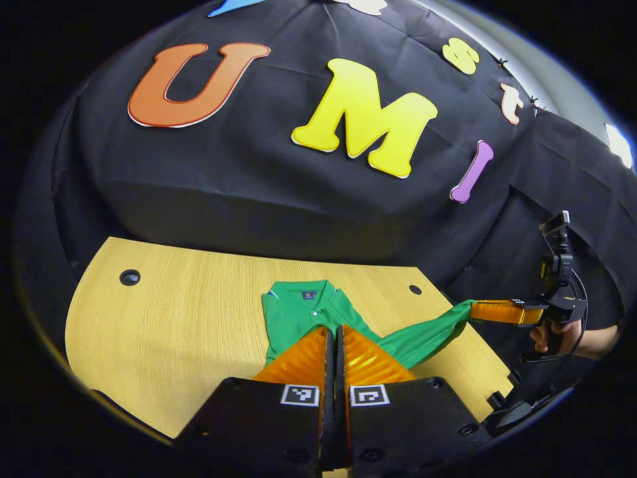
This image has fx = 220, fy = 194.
Relative to the camera, the wooden worktop at [180, 318] sits at a depth of 302 millimetres.
Relative to the camera, the spot at [192, 344] sits at a depth of 264 millimetres.
Relative to the camera, the spot at [277, 146] sits at a depth of 412 millimetres.
Relative to the camera, the green shirt at [299, 312] sits at a depth of 419 millimetres.
Relative to the camera, the spot at [308, 257] sits at a depth of 608 millimetres.
Relative to the camera, the spot at [445, 365] sits at a depth of 344 millimetres.
Of the spot at [475, 229] and the spot at [468, 136], the one in front from the camera's view is the spot at [468, 136].
The distance from the camera to the spot at [350, 229] comes out to 579 millimetres.
